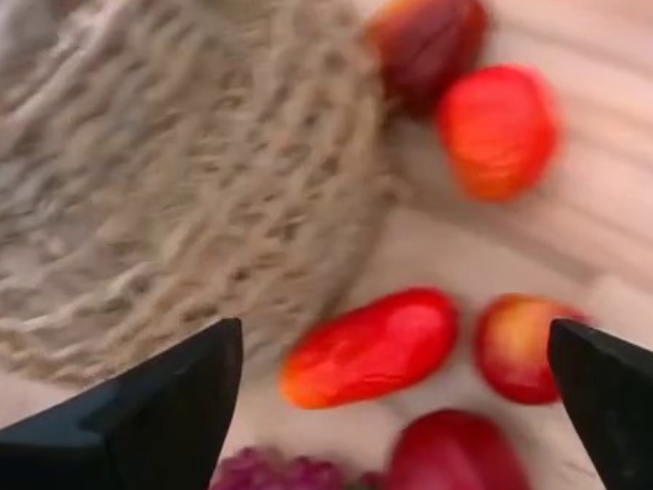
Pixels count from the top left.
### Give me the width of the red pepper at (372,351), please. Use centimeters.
5.1 centimetres.

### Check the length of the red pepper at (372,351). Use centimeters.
11.3 centimetres.

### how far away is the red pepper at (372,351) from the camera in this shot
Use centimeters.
26.6 centimetres.

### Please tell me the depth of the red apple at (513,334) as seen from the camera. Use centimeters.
23.4 centimetres.

